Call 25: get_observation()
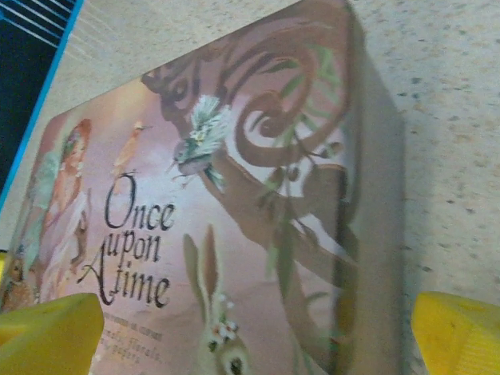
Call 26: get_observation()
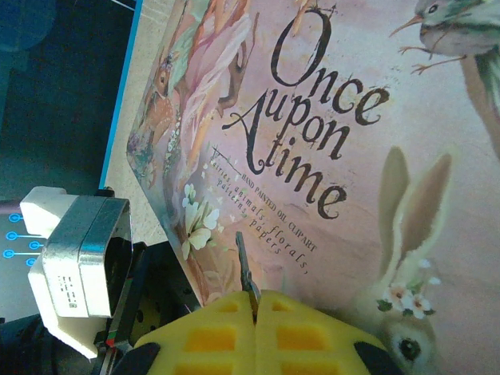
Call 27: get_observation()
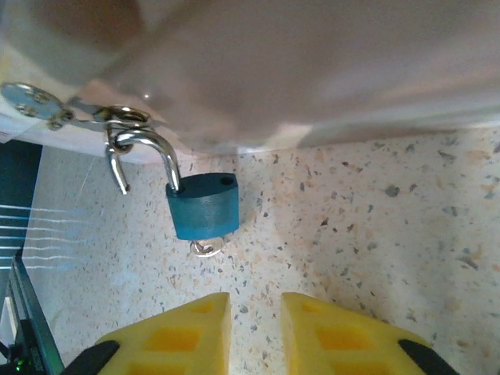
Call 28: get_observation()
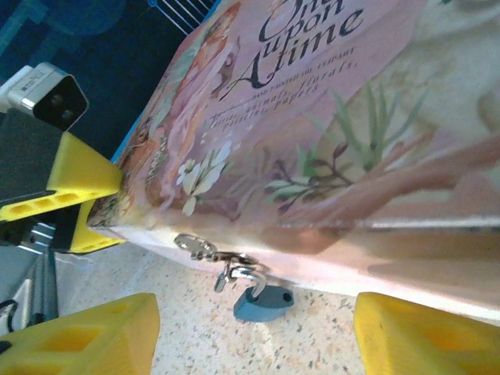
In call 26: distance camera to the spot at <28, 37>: 21.5 inches.
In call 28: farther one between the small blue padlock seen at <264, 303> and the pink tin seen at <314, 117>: The small blue padlock.
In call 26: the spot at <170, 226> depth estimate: 6.5 inches.
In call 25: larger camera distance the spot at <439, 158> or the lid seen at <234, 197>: The spot at <439, 158>.
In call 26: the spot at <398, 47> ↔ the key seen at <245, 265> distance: 3.2 inches.
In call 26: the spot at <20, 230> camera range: 23.7 inches.
